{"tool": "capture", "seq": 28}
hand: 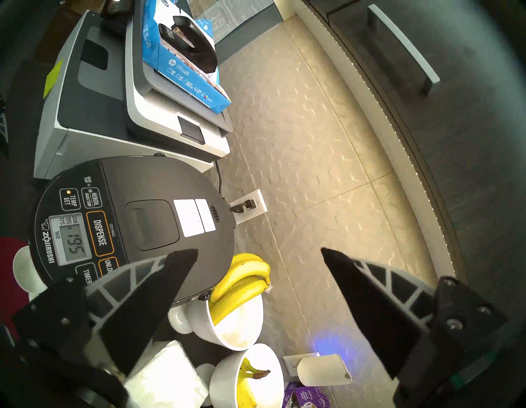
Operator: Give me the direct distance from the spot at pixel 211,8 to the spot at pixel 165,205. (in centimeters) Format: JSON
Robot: {"result_cm": 104.3}
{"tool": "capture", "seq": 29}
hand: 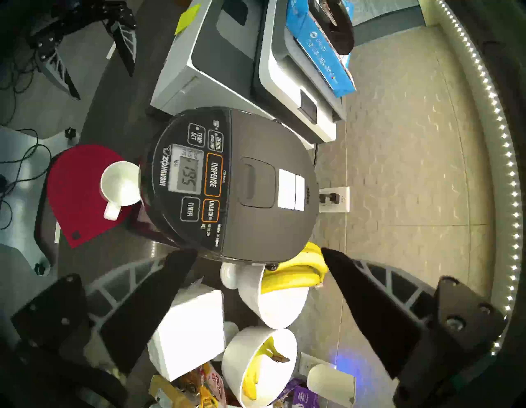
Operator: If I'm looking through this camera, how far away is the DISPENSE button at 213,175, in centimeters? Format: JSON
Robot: {"result_cm": 20.2}
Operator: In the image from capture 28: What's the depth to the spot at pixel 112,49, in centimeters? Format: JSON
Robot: {"result_cm": 38.4}
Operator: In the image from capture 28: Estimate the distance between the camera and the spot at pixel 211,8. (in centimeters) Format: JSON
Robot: {"result_cm": 77.4}
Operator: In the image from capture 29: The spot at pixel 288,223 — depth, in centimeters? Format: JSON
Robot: {"result_cm": 28.4}
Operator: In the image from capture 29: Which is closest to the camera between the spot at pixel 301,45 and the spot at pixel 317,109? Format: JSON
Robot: {"result": "spot at pixel 301,45"}
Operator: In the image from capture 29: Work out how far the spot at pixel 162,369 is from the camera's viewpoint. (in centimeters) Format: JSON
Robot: {"result_cm": 36.5}
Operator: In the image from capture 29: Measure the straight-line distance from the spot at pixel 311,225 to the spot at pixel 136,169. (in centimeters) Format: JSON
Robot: {"result_cm": 33.6}
